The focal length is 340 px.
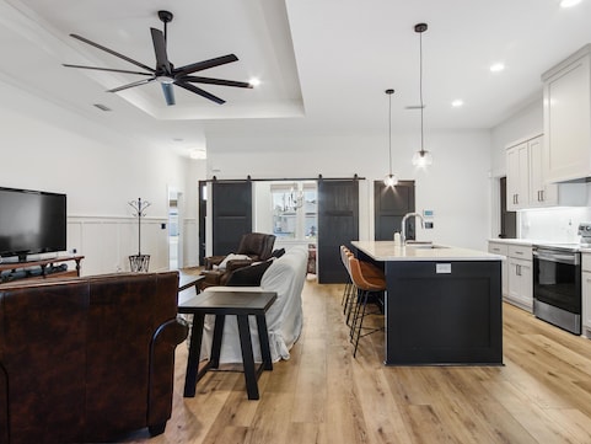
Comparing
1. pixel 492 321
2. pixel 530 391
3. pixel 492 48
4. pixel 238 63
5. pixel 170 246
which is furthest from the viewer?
pixel 170 246

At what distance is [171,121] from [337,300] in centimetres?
412

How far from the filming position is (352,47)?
3.38 m

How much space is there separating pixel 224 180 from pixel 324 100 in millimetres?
2834

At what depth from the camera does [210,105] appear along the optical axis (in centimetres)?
574

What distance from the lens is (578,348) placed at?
116 inches

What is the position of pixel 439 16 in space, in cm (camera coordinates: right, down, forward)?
(123, -175, 283)

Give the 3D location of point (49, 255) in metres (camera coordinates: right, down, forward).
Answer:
(-3.47, 0.47, 5.01)

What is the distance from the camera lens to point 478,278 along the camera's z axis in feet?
8.72

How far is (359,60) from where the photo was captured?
3.66 metres

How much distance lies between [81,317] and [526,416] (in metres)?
2.48

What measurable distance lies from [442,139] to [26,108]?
6.62m

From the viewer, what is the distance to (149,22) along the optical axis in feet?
11.4

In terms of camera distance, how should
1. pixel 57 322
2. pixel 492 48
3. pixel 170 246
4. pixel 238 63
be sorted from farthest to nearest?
pixel 170 246
pixel 238 63
pixel 492 48
pixel 57 322

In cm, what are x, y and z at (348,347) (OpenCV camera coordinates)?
(50, 117, 314)

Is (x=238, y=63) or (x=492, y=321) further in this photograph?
(x=238, y=63)

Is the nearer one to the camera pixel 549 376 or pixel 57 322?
pixel 57 322

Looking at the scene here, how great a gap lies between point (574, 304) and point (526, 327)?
0.52 m

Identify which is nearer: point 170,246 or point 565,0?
point 565,0

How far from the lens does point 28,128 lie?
4.66m

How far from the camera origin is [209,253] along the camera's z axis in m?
6.88

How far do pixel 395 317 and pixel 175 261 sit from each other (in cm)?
751

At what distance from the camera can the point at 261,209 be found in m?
8.09
